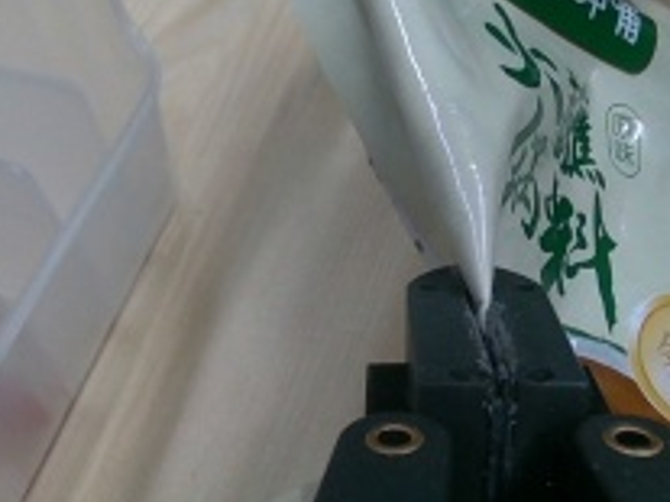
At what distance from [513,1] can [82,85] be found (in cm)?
13.6

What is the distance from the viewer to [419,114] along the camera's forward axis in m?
0.098

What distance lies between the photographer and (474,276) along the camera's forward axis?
0.096 metres

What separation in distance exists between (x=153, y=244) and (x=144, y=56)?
0.055 metres

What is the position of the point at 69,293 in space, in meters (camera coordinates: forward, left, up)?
(0.170, 0.061, -0.010)

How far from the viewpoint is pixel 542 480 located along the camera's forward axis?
7.7cm

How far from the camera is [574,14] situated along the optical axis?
0.499ft

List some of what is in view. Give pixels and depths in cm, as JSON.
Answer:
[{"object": "cream pouch", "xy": [597, 137], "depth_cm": 15.2}]

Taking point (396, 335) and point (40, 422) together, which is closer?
point (40, 422)

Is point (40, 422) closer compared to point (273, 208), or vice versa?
point (40, 422)

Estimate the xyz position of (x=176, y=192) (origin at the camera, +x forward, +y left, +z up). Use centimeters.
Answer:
(23.1, 5.0, 1.8)

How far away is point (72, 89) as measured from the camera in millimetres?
222

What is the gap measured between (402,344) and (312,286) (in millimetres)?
33

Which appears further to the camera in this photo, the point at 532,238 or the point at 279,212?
the point at 279,212

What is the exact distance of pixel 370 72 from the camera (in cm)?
10.6

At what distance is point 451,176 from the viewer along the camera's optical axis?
3.82 inches

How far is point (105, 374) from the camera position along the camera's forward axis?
0.199 meters
